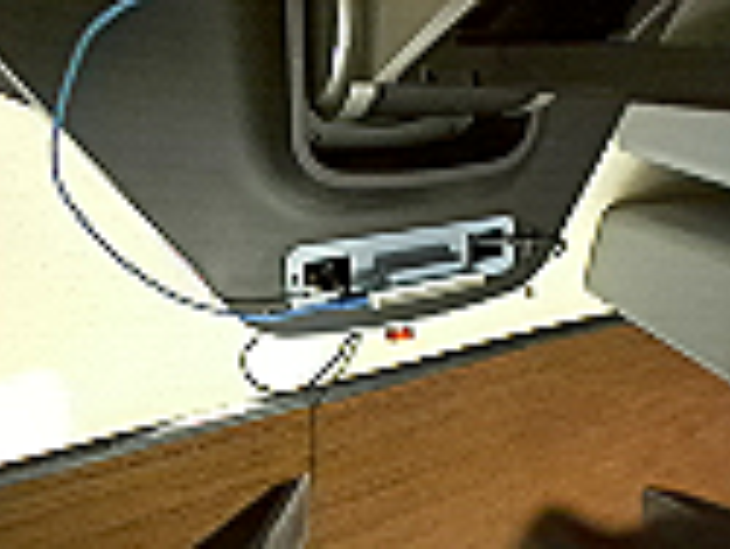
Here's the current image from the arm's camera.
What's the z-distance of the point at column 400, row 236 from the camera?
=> 45.3 cm.
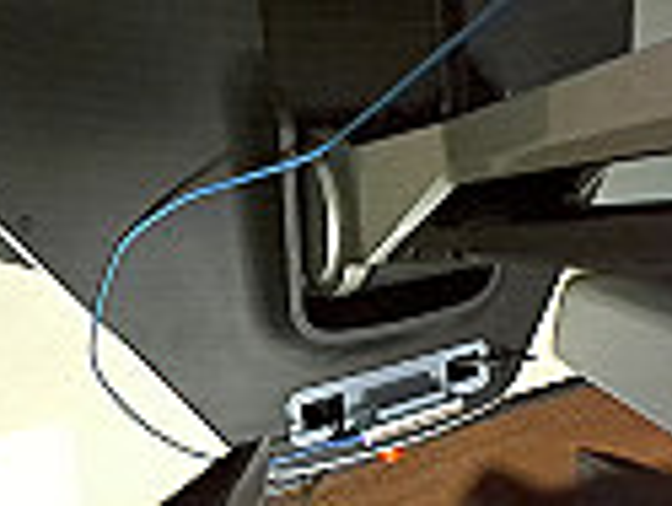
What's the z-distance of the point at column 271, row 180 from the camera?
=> 37.8 cm.
